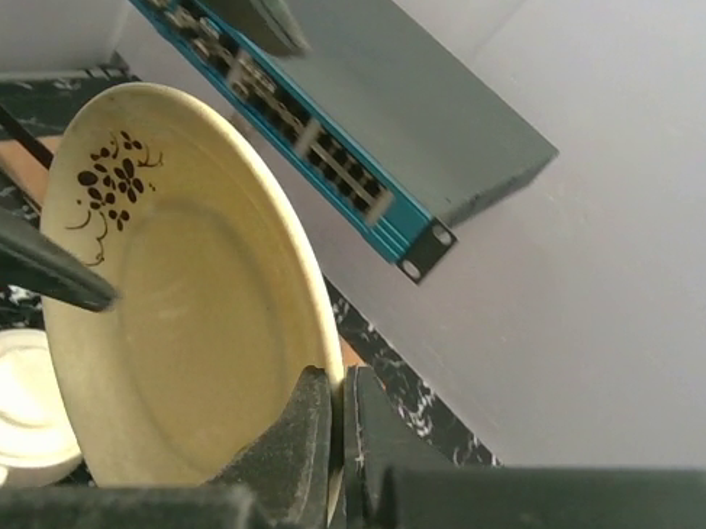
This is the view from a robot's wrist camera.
Where along the depth axis is the cream plate at (183, 319), counting from the camera? (in metres)
Answer:
0.198
Where along the depth axis is the surface at (558, 418), counting from the camera? (in metres)
Answer:
0.737
Where along the depth axis is the surface at (315, 60), counting from the camera? (in metres)
Answer:
0.436
Where along the depth axis is the surface at (177, 376), counting from the camera? (in metres)
Answer:
0.202
Where along the depth axis is the surface at (34, 203), counting from the camera? (in metres)
Answer:
0.620
Where along the depth axis is the surface at (318, 325), counting from the camera? (in metres)
Answer:
0.137
